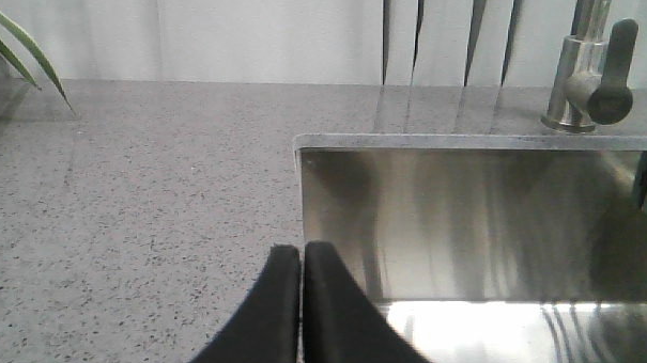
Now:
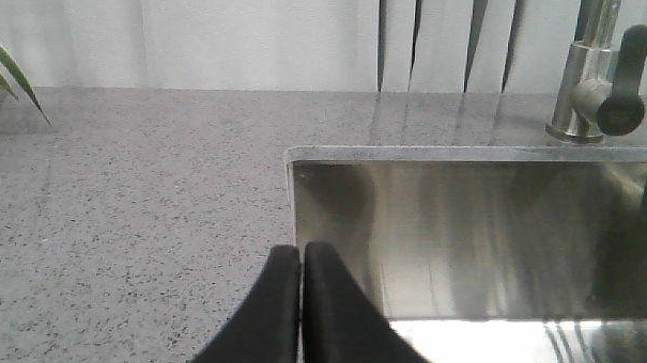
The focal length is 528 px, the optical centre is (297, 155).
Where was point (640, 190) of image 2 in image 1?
[631, 177]
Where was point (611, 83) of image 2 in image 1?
[601, 75]
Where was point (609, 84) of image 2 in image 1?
[599, 76]
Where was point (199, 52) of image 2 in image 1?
[211, 46]
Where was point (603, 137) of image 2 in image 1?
[595, 126]
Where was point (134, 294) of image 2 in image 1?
[158, 258]
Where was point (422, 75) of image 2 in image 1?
[425, 68]
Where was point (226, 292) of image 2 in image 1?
[241, 257]
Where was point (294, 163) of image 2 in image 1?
[302, 150]
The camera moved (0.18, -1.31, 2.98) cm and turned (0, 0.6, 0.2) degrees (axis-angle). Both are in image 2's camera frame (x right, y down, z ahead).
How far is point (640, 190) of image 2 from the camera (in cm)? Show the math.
Match in image 1: (631, 177)
Lens distortion: small
With the camera's turn undone = (631, 177) rotated by (0, -0.6, -0.2) degrees = (623, 176)
Parallax in x = 623 - 640 = -17 px
Pixels from centre = 623 - 297 = 326 px
Depth = (focal length × move right - pixels from centre × move ahead) / parallax = (528 × 0.18 - 326 × 2.98) / (-17) = (95.04 - 971.48) / (-17) = -876.44 / (-17) = 51.6 cm
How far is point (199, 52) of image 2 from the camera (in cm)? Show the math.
Match in image 1: (211, 46)
Lens distortion: small
With the camera's turn undone = (211, 46) rotated by (0, -0.6, -0.2) degrees = (205, 46)
Parallax in x = 205 - 199 = 6 px, too small to triangulate
Depth ≈ 61.6 cm
